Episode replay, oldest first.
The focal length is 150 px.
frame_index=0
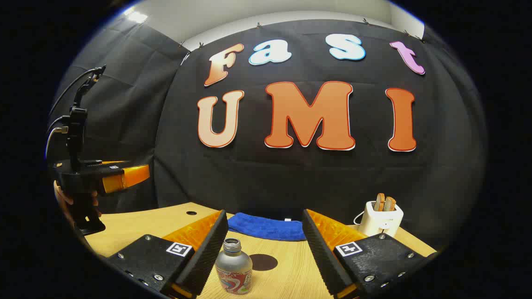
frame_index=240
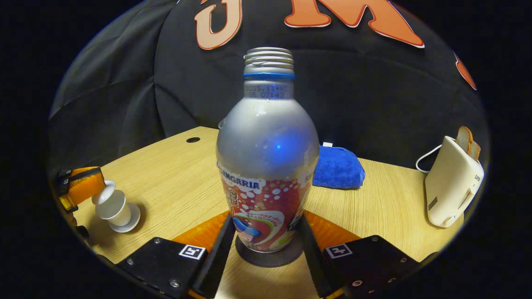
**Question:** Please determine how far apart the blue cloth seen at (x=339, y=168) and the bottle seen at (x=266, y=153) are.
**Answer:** around 297 millimeters

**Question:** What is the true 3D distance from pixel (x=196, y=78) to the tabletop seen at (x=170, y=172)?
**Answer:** around 466 millimeters

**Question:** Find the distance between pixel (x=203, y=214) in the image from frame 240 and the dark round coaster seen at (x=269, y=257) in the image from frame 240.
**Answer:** around 158 millimeters

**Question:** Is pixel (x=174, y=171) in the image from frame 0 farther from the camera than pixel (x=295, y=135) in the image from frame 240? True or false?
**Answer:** true

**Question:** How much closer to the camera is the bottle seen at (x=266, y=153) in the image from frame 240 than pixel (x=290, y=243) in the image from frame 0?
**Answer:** 368 millimeters

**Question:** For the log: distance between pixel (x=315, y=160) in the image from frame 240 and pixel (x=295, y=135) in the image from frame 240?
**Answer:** around 24 millimeters

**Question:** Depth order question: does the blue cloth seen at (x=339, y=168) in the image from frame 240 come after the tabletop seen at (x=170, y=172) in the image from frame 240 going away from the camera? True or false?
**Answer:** false

